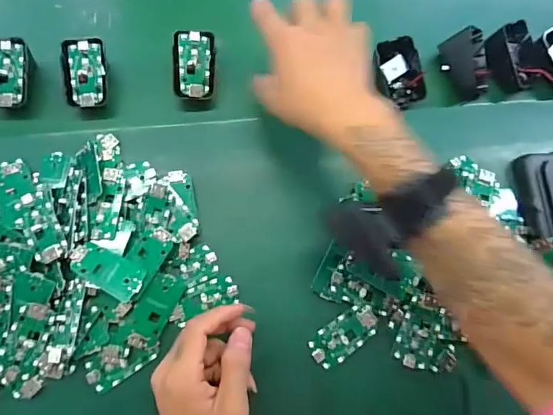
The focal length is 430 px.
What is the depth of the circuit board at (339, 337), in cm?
38.2
